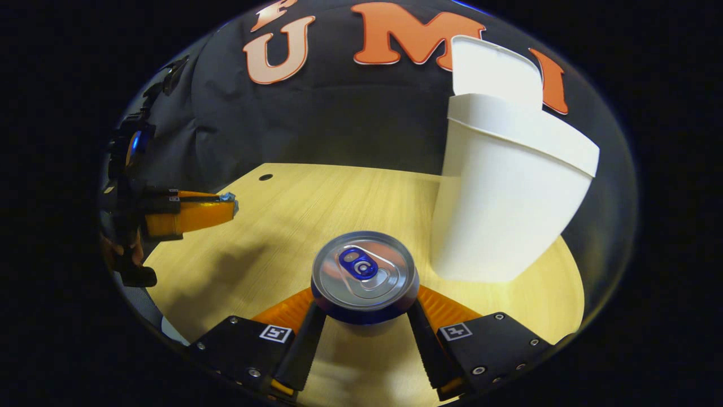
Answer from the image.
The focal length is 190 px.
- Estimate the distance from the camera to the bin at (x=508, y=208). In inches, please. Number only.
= 6.2
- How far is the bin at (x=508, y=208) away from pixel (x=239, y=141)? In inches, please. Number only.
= 36.6
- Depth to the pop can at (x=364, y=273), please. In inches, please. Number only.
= 3.5
